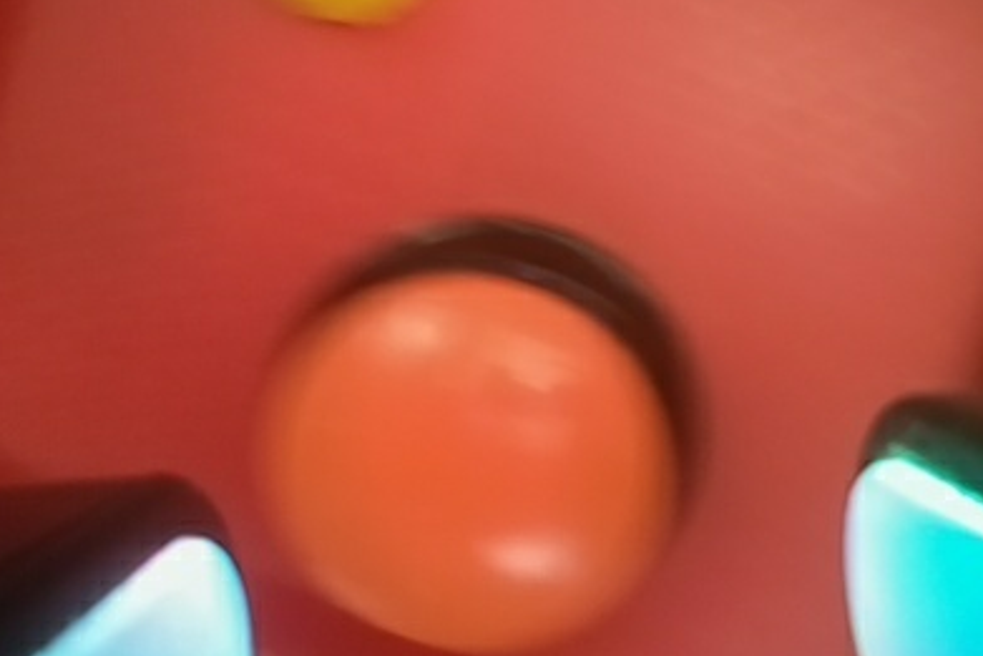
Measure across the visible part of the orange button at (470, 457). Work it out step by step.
Physical size: about 7.6 cm
Endpoints: (384, 630), (552, 295)
Size in the image = sqrt((552 - 384)^2 + (630 - 295)^2) = 375 px
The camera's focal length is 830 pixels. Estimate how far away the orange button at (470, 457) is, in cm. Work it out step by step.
Depth = focal length * physical size / size in the image = 830 * 7.6 / 375 = 16.8 cm
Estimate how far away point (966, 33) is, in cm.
18.1
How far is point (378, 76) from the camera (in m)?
0.18
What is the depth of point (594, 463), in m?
0.15
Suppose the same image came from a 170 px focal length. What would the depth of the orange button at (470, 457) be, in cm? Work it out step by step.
Depth = focal length * physical size / size in the image = 170 * 7.6 / 375 = 3.4 cm
